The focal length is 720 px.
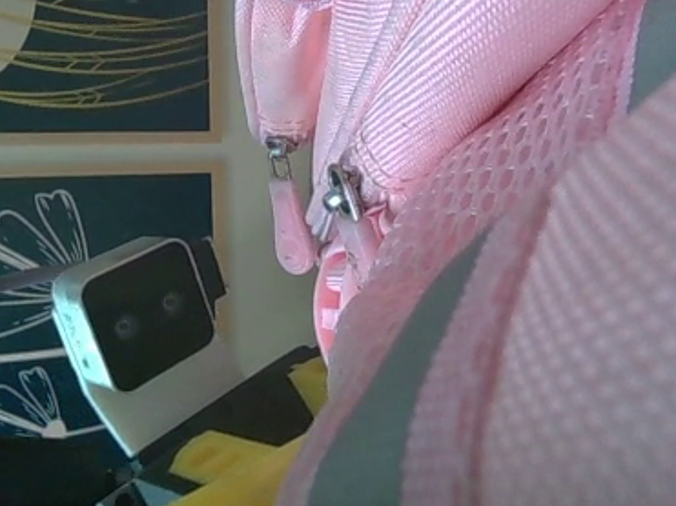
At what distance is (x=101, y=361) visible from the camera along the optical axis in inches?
9.30

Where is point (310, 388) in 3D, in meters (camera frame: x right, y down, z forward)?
(-0.009, 0.044, 0.241)

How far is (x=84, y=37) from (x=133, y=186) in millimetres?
154

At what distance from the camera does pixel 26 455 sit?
28.8 cm

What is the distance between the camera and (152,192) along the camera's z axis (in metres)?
0.74

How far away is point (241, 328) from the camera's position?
774 mm

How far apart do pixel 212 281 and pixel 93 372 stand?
1.91 inches

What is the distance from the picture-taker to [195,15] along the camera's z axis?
0.72 metres

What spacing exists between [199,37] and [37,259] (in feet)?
0.90

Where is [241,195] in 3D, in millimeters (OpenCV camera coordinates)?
(-100, -61, 756)

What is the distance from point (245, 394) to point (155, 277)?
50 millimetres

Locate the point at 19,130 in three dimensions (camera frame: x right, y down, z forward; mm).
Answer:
(-307, -119, 698)

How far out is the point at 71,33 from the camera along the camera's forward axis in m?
0.70

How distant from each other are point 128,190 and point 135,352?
20.48 inches

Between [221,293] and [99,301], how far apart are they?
0.142 ft

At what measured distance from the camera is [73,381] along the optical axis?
741 mm

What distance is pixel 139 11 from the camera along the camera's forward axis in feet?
2.33

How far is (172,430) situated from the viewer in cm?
24.6
